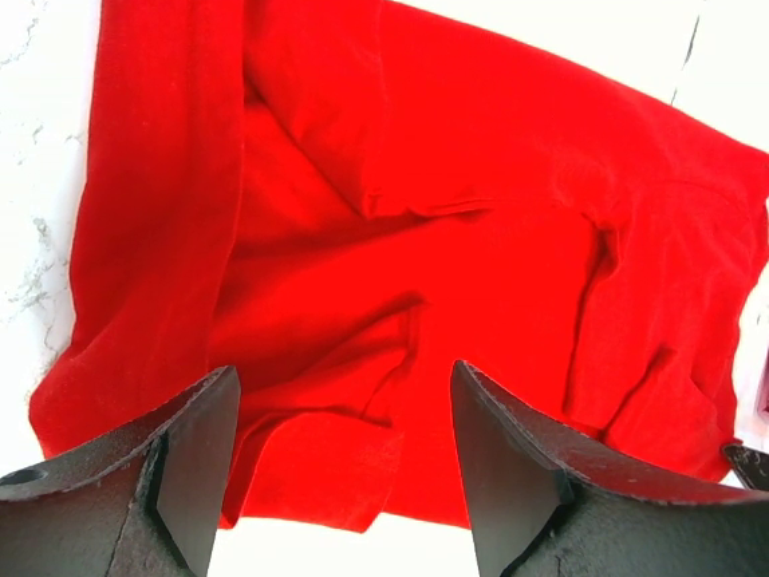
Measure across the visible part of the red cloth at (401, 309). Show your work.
Actual size: about 25.1 cm
Endpoints: (362, 529), (454, 23)
Size in the image = sqrt((454 - 362)^2 + (529 - 23)^2) = 514 px
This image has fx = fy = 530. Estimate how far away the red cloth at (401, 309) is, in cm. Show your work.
Depth = focal length * actual size / size in the image = 530 * 25.1 / 514 = 25.9 cm
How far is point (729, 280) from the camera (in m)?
0.426
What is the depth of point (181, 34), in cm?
18.1
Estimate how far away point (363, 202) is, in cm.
23.7
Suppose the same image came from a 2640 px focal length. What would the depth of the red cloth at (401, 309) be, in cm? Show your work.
Depth = focal length * actual size / size in the image = 2640 * 25.1 / 514 = 128.9 cm
